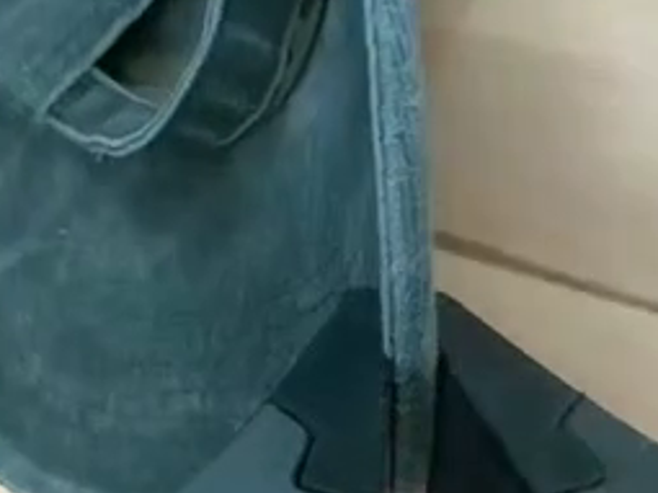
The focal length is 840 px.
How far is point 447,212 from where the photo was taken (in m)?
0.17

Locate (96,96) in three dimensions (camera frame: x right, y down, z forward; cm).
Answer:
(-4.9, -3.2, 17.6)

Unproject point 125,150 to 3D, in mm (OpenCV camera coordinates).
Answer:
(-42, -20, 171)

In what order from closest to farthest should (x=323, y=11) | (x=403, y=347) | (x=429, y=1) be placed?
(x=403, y=347)
(x=323, y=11)
(x=429, y=1)

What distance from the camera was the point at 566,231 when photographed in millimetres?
162

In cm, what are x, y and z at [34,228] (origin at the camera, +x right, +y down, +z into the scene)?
(-6.3, -0.4, 18.1)

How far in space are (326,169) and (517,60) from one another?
0.163ft

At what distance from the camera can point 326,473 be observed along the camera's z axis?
2.53 inches

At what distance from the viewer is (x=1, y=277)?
0.597 ft

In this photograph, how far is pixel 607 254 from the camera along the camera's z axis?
0.521 ft

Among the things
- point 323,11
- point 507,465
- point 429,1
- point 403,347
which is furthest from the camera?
point 429,1

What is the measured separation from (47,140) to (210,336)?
0.191 ft

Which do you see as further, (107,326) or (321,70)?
(107,326)

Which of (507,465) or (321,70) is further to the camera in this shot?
(321,70)

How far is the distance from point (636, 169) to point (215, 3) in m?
0.09

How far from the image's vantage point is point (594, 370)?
160mm

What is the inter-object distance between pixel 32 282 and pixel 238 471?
0.422ft

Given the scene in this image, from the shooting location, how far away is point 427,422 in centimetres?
9.0

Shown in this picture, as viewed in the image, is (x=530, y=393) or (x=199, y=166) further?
(x=199, y=166)

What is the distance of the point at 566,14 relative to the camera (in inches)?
6.35

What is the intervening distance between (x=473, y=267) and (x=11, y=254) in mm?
98

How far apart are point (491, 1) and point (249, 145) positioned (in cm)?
5.7

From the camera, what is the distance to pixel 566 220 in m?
0.16
